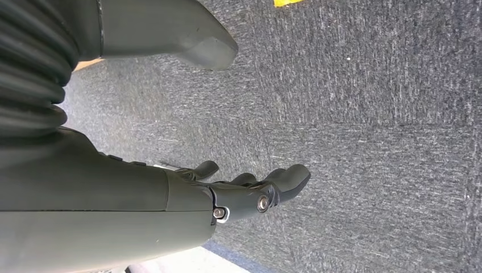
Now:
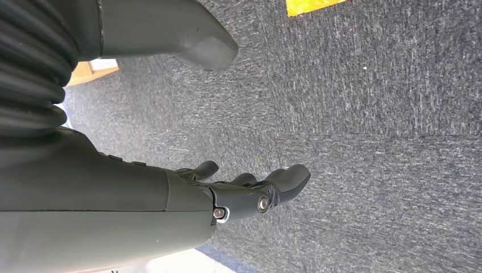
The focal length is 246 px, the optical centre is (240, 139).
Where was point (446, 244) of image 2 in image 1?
[421, 226]
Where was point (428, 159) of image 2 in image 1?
[407, 147]
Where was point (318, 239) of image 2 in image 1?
[304, 225]
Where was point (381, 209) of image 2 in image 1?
[363, 195]
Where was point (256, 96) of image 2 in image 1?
[244, 87]
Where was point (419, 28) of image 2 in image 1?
[399, 20]
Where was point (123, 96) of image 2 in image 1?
[110, 86]
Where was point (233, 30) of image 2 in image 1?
[220, 20]
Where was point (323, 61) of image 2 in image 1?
[308, 51]
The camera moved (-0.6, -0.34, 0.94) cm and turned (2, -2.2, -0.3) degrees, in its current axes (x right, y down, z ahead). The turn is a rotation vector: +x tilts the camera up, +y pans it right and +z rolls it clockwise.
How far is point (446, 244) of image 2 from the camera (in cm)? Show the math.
Match in image 1: (421, 226)
Lens distortion: small
Without the rotation = (421, 226) rotated by (-2, 2.2, 0.3) degrees = (438, 240)
Parallax in x = 438 − 446 = -8 px, too small to triangulate
Depth by eye ≈ 43.8 cm
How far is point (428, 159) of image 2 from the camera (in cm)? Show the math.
Match in image 1: (407, 147)
Lens distortion: small
Without the rotation = (407, 147) rotated by (-2, 2.2, 0.3) degrees = (421, 157)
Parallax in x = 421 − 428 = -7 px, too small to triangulate
Depth by eye ≈ 40.7 cm
